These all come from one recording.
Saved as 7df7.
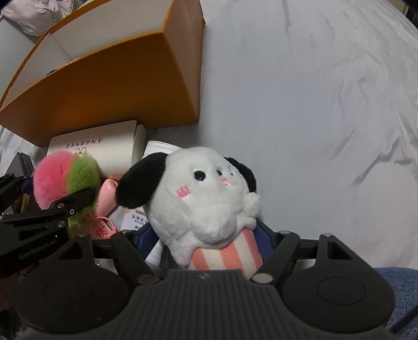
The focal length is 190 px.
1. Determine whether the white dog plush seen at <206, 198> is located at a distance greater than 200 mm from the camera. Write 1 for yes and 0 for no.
0
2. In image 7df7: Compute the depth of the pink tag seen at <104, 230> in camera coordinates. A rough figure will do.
180 mm
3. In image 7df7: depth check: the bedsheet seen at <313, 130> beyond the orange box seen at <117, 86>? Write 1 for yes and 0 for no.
1
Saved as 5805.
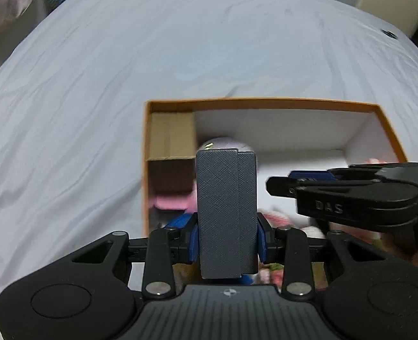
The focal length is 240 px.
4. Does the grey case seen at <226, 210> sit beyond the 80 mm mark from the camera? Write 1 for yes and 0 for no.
1
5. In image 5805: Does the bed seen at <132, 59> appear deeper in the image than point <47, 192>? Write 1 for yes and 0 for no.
1
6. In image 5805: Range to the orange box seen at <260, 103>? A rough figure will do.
229 mm
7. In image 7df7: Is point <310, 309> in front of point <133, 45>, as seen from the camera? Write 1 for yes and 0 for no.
1
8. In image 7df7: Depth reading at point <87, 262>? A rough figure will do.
58 mm
